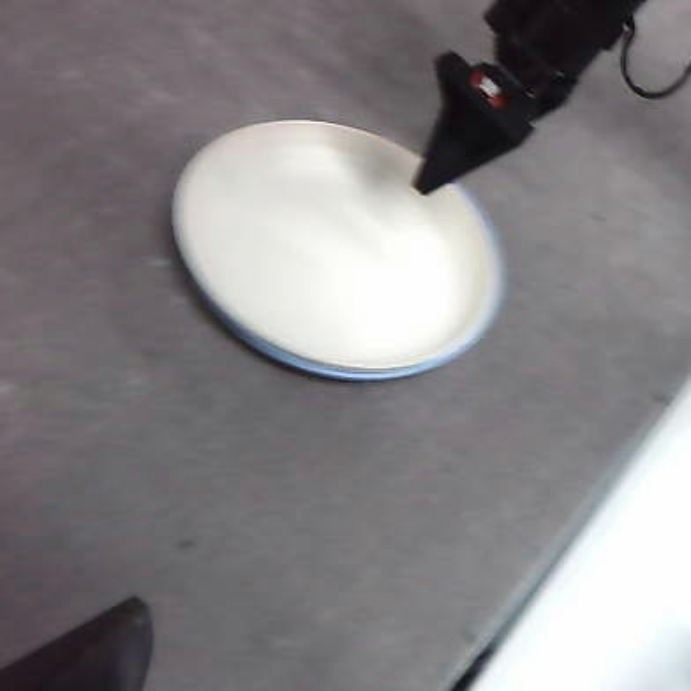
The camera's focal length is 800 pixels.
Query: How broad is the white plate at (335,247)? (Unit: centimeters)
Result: 21.7 centimeters
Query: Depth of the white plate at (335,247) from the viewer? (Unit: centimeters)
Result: 53.8 centimeters
